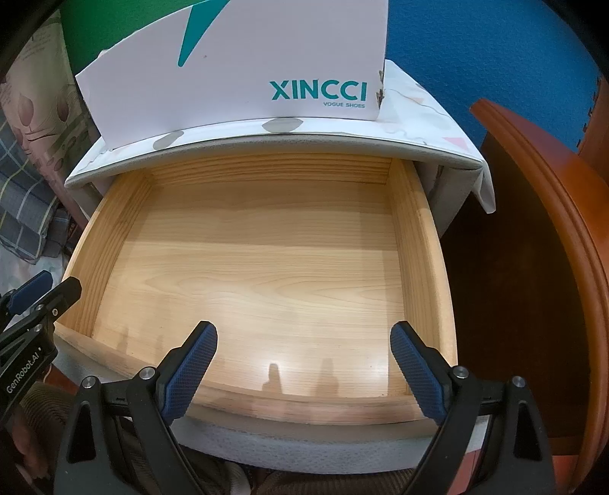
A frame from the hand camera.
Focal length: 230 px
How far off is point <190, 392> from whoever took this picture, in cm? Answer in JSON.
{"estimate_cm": 7.3}
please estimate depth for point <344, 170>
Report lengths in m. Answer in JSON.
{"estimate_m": 0.275}
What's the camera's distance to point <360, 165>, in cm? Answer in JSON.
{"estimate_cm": 27.3}
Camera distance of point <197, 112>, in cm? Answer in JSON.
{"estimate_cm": 16.5}
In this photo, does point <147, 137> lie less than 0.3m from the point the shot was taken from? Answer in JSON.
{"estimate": true}
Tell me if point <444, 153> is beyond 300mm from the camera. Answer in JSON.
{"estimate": false}
